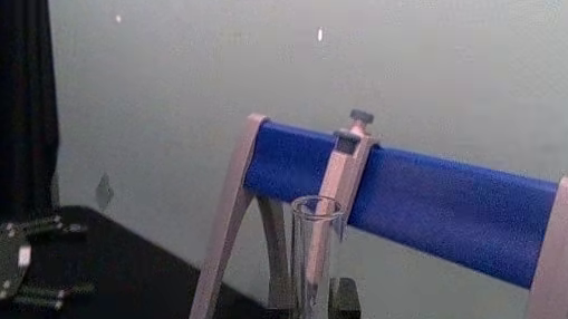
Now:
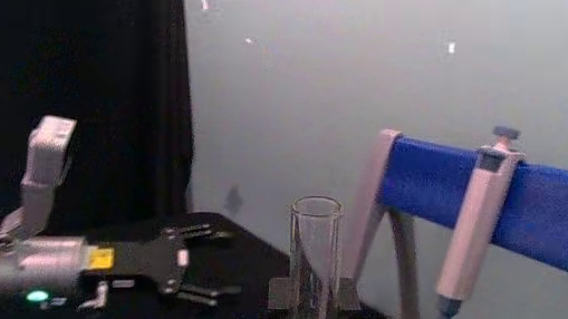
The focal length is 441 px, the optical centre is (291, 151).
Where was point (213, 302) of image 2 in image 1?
[59, 305]
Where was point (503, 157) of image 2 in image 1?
[358, 140]
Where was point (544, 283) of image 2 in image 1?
[400, 261]
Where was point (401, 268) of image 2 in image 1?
[271, 254]
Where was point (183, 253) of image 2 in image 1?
[25, 252]
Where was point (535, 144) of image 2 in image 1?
[393, 130]
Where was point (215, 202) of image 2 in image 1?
[84, 195]
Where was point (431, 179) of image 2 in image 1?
[295, 163]
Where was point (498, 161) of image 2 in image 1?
[353, 143]
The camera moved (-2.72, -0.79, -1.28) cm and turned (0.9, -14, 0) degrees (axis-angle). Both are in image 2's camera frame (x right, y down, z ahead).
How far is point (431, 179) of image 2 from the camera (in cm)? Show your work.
Same point in image 1: (295, 163)
Lens distortion: small
Without the rotation = (295, 163) rotated by (-0.9, 14, 0) degrees = (405, 170)
Shift in x = 405 − 431 = -26 px
Pixels from centre = 405 − 291 = 114 px
Depth = (focal length × move right − pixels from centre × move ahead) / shift = (441 × (-2.72) − 114 × (-1.28)) / (-26) = (-1199.52 − (-145.92)) / (-26) = -1053.6 / (-26) = 40.5 cm
